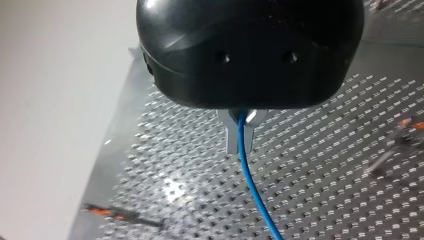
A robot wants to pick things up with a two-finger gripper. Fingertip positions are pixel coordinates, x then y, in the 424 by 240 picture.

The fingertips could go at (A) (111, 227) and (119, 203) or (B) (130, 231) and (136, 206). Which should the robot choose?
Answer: A

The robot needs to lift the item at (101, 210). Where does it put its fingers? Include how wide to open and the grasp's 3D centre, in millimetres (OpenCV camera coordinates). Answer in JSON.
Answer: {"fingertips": [[105, 227], [115, 201]], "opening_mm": 29, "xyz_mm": [-117, 99, 345]}

